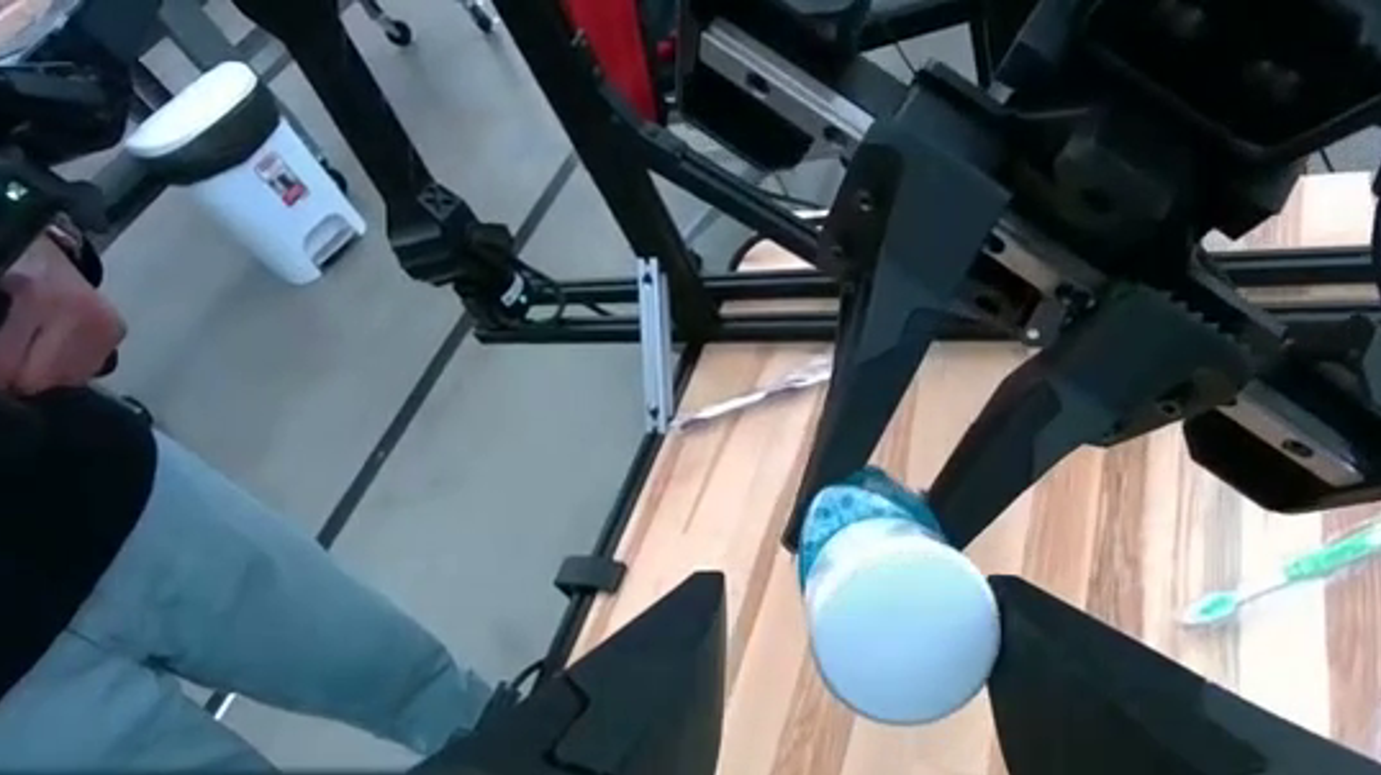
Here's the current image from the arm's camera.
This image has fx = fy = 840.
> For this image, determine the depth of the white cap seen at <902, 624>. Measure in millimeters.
95 mm from the camera.
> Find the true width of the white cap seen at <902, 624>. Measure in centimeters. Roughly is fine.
About 2 cm, judging by the image.
